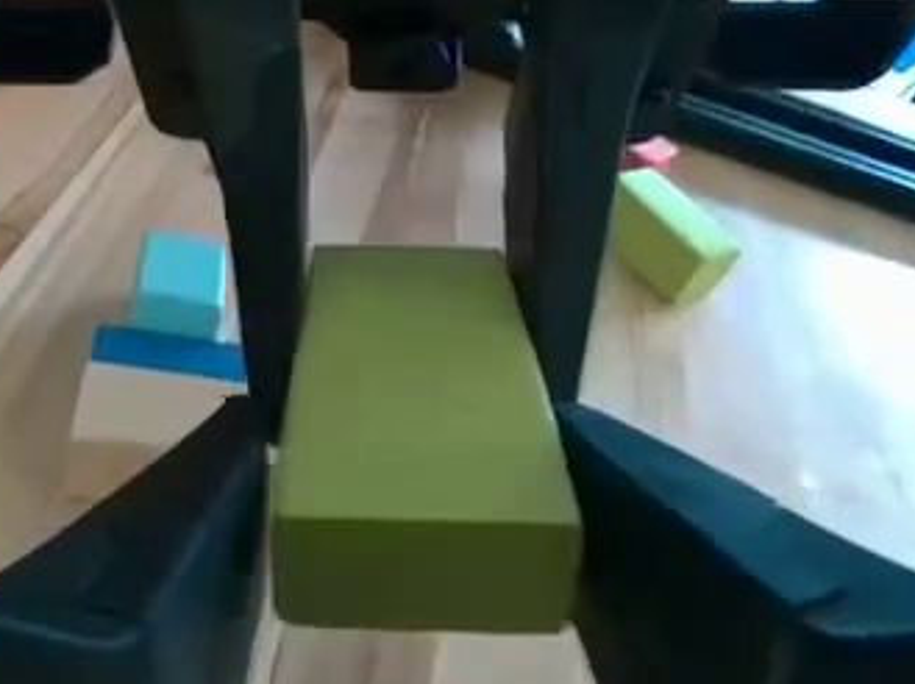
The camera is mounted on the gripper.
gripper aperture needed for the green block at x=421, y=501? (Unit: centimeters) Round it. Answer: 3 cm
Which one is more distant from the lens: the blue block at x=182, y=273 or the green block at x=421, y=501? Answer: the blue block
